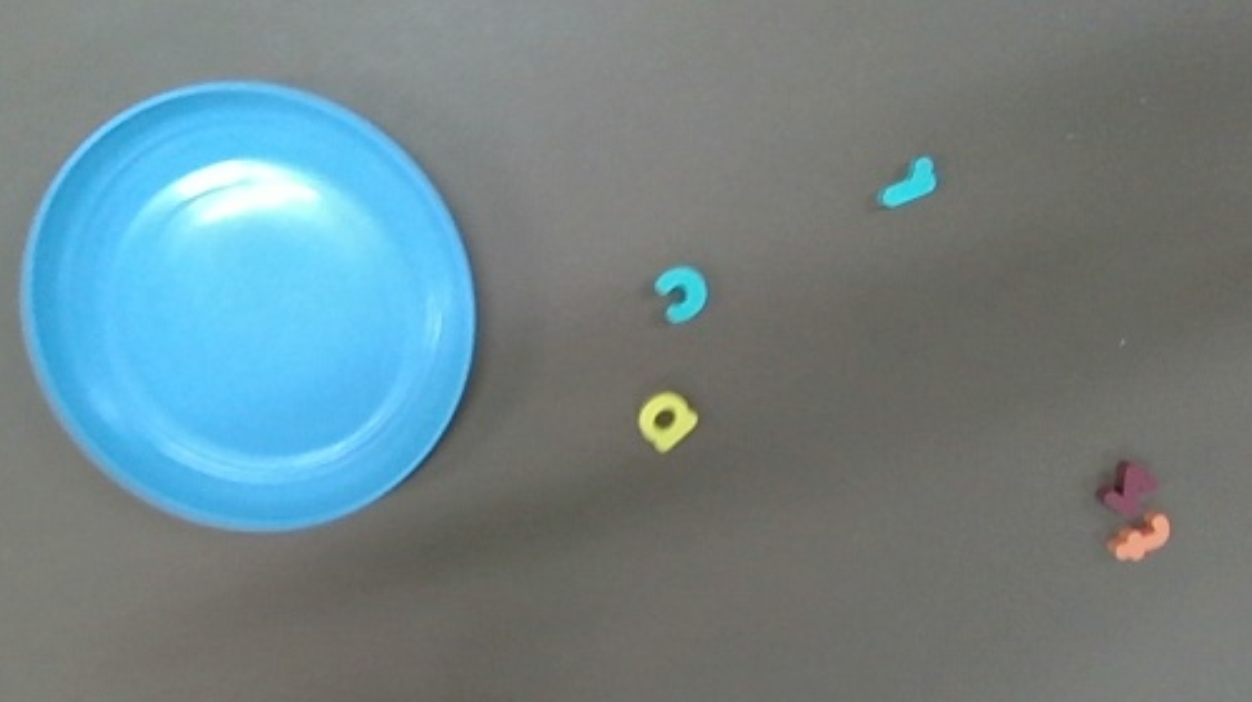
Estimate the blue plate at (249, 297)'s real width, not how big it looks in the image.
(A) 128 millimeters
(B) 196 millimeters
(C) 300 millimeters
(B) 196 millimeters
Find the distance between the blue plate at (249, 297) and the camera.
(A) 1080 millimeters
(B) 446 millimeters
(C) 694 millimeters
(D) 1680 millimeters
(B) 446 millimeters
